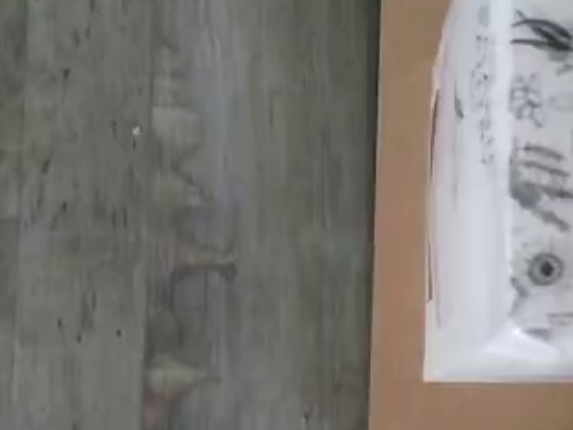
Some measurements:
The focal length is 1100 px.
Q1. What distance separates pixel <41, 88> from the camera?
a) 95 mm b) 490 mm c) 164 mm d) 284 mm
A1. b) 490 mm

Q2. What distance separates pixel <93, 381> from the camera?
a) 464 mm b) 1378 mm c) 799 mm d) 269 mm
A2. a) 464 mm

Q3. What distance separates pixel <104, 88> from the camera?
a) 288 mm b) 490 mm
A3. b) 490 mm

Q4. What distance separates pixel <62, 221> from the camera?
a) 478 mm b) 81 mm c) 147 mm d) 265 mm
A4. a) 478 mm

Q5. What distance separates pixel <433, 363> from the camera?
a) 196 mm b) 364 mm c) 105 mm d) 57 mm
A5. b) 364 mm

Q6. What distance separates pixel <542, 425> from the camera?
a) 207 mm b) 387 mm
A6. b) 387 mm

